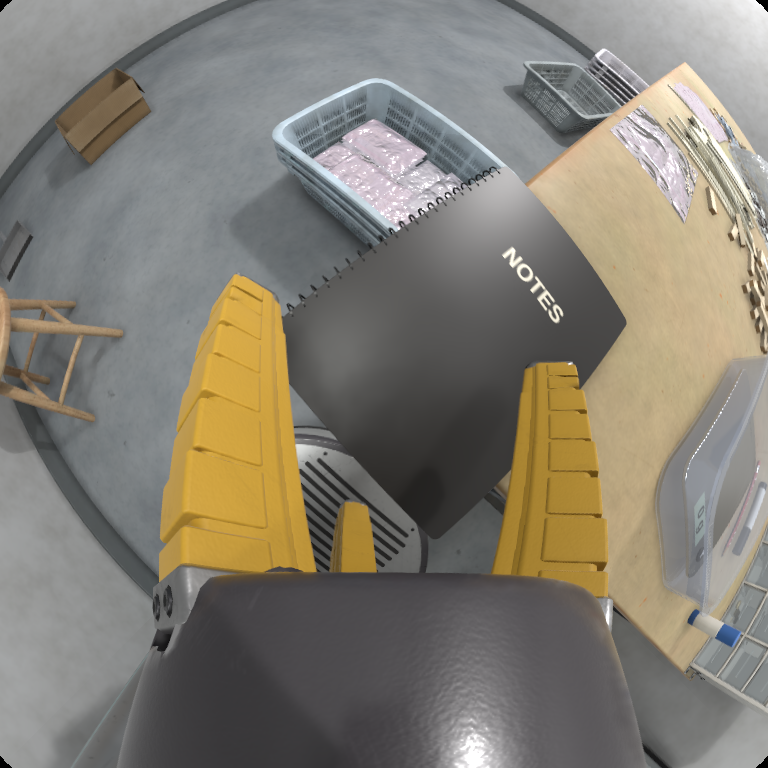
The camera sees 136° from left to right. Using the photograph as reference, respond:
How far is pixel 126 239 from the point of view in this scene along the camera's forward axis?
80.6 centimetres

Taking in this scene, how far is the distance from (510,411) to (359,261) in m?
0.120

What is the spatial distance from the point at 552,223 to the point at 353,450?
202 mm

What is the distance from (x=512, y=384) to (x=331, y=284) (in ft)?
0.382

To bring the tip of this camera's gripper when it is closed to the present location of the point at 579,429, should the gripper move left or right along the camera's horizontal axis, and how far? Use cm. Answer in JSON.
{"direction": "right", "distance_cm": 5.6}

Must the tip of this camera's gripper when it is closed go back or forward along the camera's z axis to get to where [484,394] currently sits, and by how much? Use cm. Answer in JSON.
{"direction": "forward", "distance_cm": 3.9}

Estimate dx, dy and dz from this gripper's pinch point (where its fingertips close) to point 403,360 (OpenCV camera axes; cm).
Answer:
(0.9, -2.3, 3.4)

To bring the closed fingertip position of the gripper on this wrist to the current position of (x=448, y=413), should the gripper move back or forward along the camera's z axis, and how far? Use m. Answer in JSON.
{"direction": "forward", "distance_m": 0.036}

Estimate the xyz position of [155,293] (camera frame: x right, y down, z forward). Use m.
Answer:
(-0.729, -0.289, 0.821)

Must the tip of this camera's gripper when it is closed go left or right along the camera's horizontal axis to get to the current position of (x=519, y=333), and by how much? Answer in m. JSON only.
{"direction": "right", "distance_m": 0.080}

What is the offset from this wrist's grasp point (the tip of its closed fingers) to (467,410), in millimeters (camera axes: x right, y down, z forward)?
(45, 4, 37)

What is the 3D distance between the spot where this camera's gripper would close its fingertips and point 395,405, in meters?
0.033

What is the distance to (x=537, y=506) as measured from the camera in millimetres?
66

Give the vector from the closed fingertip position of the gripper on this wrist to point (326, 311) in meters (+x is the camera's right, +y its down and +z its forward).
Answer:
(-0.031, -0.048, 0.029)

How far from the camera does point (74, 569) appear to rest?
0.499 metres

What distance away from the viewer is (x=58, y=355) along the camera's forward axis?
0.751 m

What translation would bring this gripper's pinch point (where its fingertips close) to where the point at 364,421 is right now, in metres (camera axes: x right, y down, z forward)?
(-0.011, 0.009, 0.030)

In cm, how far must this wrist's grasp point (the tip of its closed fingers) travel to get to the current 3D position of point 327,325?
5.9

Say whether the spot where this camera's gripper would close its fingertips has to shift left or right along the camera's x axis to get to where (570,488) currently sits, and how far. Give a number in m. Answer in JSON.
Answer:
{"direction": "right", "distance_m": 0.044}

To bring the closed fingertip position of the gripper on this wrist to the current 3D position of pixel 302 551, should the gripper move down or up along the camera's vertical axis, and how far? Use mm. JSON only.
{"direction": "down", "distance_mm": 19}
